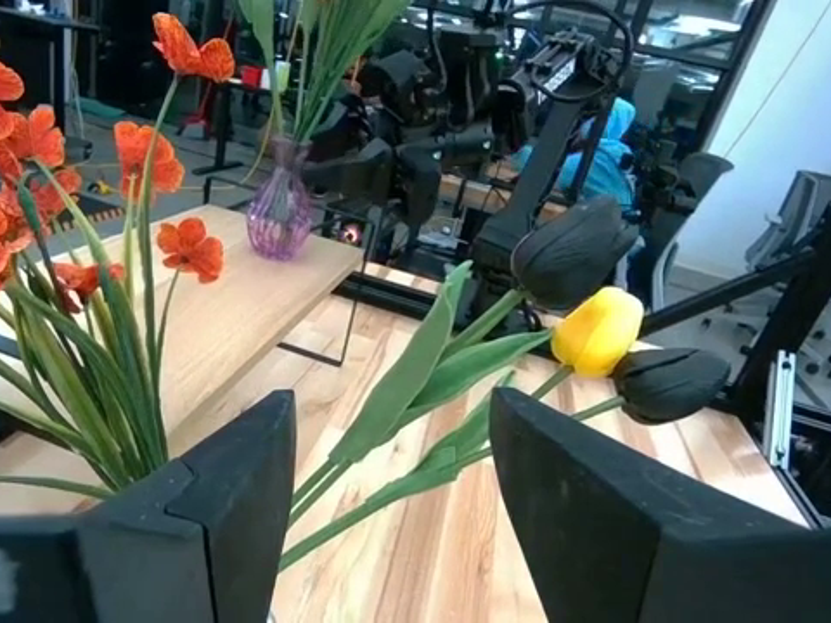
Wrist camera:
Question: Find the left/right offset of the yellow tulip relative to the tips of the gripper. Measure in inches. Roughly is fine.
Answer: Right by 4 inches

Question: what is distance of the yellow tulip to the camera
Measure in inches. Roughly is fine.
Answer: 10 inches

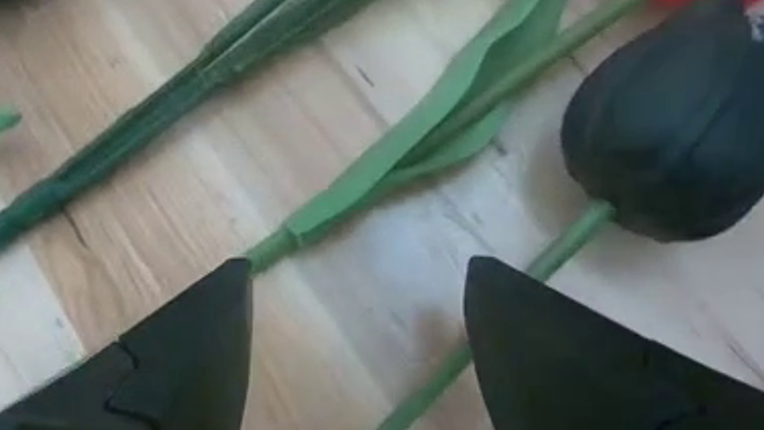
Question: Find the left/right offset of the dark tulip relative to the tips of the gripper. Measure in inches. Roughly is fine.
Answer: Right by 2 inches

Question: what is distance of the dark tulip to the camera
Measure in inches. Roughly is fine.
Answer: 4 inches

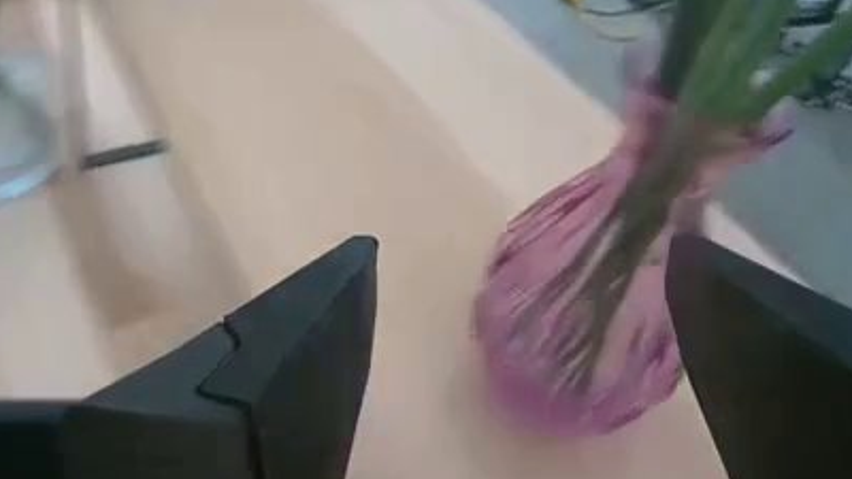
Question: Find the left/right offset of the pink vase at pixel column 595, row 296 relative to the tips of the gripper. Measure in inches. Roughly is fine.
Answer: Right by 1 inch

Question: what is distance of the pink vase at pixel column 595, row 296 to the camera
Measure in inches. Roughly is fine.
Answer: 7 inches

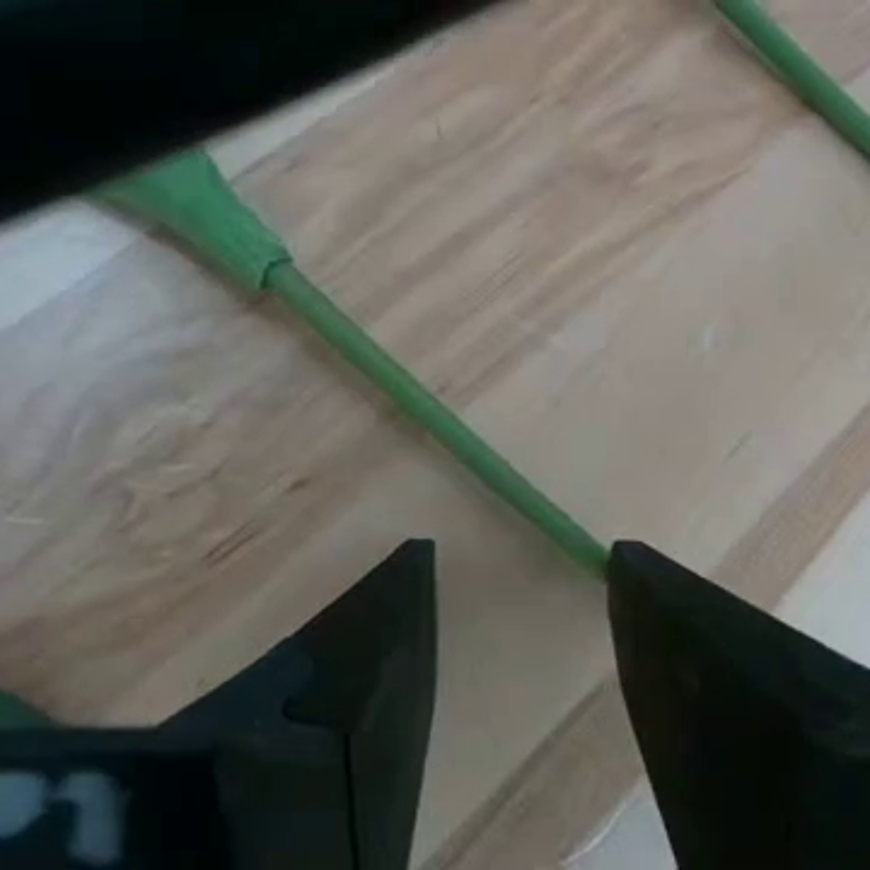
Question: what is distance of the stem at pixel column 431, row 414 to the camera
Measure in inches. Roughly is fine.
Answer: 4 inches

